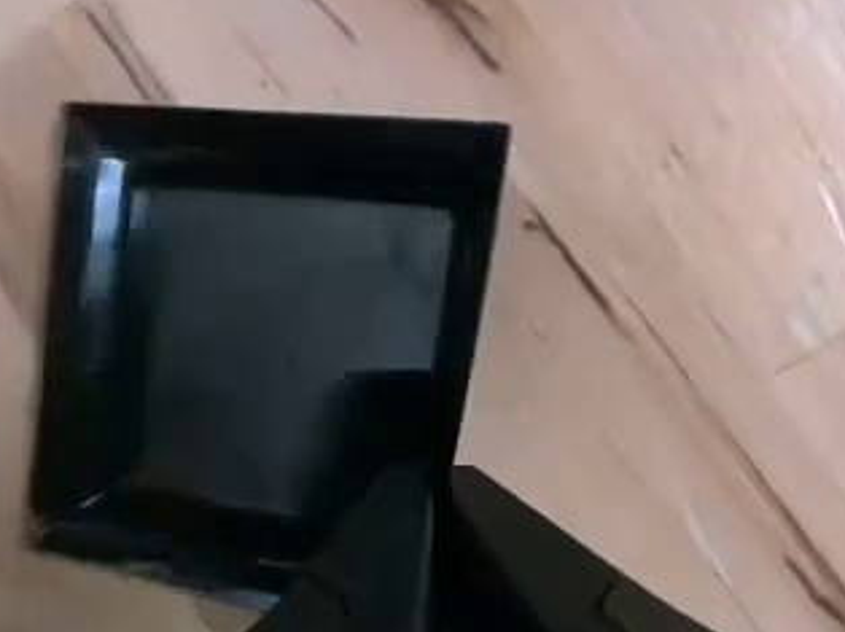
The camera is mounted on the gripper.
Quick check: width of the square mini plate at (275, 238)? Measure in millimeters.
64 mm.
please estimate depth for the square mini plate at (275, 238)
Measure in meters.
0.127 m.
